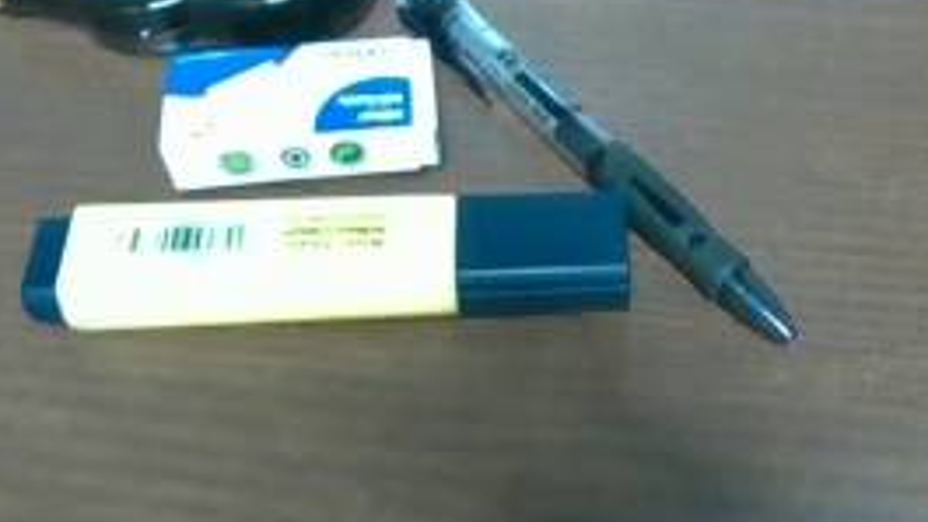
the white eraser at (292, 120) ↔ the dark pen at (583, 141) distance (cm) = 6.0
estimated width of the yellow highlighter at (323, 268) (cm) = 2.5
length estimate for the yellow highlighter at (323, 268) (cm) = 11.5
